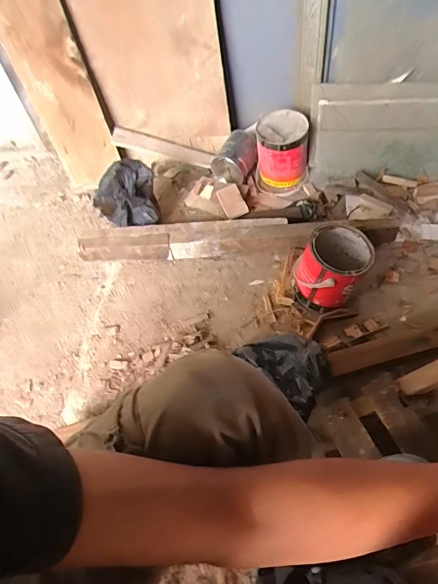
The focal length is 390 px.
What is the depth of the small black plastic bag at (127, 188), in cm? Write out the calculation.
Endpoints: (126, 158), (126, 227)
Actual size ≈ 18.4 cm
Apparent size = 227 − 158 = 69 px
Distance from the camera = focal length × actual size ÷ apparent size = 390 × 18.4 ÷ 69 = 104.0 cm
